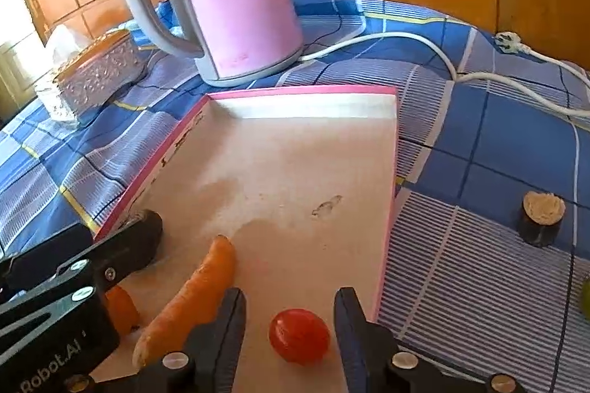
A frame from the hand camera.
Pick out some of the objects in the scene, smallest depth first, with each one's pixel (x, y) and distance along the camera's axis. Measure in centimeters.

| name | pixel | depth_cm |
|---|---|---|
| red cherry tomato | [299, 336] | 13.8 |
| black cylindrical food piece | [542, 215] | 16.5 |
| orange carrot | [198, 301] | 16.9 |
| tissue box | [112, 61] | 45.6 |

